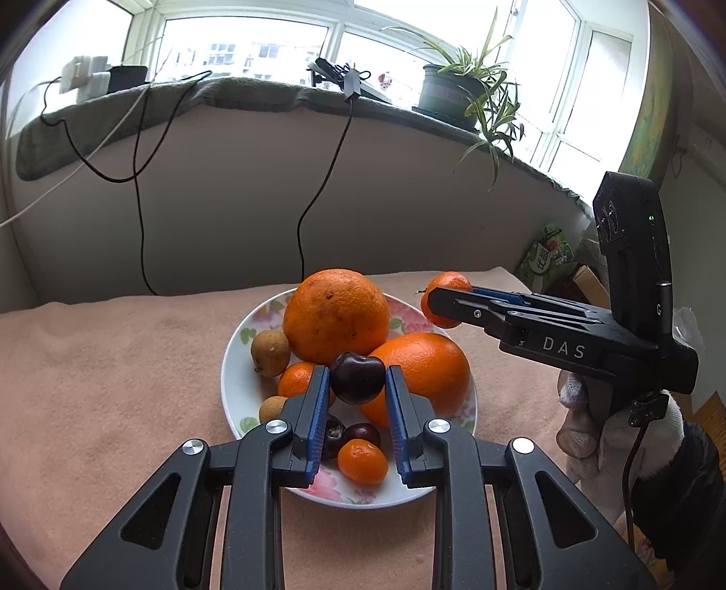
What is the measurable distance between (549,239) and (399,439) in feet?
2.697

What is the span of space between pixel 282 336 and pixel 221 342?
6.9cm

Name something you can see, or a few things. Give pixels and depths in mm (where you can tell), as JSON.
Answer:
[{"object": "pale wall", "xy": [236, 200], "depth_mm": 315}, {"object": "pot", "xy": [447, 93], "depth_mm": 381}, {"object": "pink-covered tabletop", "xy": [113, 363]}, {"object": "dark cherry", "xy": [357, 378], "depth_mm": 113}]

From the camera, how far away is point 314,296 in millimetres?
173

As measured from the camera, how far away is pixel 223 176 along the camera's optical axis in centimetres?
28.8

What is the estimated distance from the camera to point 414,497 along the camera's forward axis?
120 millimetres

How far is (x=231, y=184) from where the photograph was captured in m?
0.299

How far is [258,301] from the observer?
249 millimetres

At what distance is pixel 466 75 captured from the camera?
1.008 ft

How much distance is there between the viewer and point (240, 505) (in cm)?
4.6

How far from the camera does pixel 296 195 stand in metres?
0.348

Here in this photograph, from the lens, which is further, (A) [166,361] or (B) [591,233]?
(B) [591,233]

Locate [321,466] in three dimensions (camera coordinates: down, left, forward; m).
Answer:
(0.093, 0.021, 0.137)

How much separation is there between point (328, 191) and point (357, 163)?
57 millimetres

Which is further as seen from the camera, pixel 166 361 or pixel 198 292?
pixel 198 292

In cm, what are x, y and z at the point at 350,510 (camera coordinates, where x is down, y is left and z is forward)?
(12.6, 0.5, 13.4)

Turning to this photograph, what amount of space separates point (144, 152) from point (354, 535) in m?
0.409

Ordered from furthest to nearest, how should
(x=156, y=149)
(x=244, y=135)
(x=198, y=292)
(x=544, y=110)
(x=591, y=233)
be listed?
(x=544, y=110) → (x=591, y=233) → (x=198, y=292) → (x=244, y=135) → (x=156, y=149)
